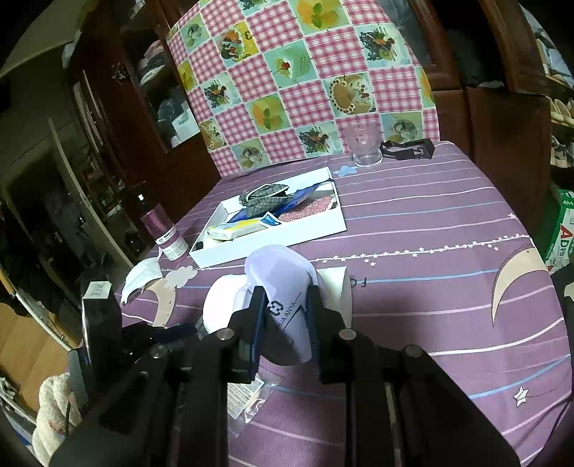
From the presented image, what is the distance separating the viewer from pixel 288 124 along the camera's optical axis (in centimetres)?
59.1

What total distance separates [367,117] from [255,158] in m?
0.397

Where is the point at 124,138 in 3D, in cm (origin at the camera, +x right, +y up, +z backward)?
(-87.8, 53.9, -88.9)

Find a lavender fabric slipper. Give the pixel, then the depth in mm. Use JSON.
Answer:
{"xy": [280, 277], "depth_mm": 116}

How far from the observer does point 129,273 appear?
0.474 metres

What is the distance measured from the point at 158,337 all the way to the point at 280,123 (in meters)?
0.613

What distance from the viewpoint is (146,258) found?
1.790ft

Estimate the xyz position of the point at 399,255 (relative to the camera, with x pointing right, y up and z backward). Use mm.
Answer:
(140, -22, -243)

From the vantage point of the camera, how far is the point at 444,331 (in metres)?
0.147

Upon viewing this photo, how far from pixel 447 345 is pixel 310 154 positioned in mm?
629

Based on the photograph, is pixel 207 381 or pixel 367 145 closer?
pixel 207 381

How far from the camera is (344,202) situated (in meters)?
0.386

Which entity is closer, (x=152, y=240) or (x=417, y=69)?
(x=417, y=69)

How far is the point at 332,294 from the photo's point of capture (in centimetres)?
15.7

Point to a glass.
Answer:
[364, 147]

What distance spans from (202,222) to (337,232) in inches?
15.86

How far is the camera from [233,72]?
500mm

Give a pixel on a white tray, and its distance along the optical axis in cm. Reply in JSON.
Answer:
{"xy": [305, 225], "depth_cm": 31.4}

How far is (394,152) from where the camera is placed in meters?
0.448

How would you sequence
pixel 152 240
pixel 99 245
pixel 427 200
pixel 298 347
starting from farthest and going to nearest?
pixel 99 245 > pixel 152 240 > pixel 427 200 > pixel 298 347
